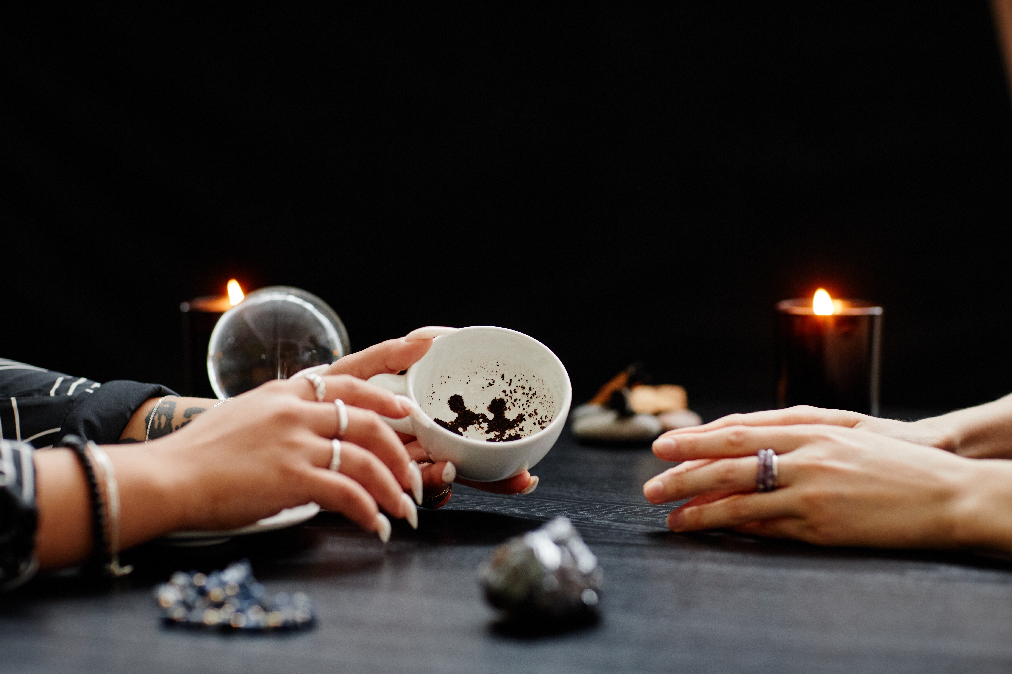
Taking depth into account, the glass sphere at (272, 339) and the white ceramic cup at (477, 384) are 205 mm apart.
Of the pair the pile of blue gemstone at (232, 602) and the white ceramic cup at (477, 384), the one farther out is the white ceramic cup.
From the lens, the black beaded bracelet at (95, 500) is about 660 mm away.
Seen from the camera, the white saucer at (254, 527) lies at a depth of 718 mm.
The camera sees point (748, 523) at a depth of 747 mm.
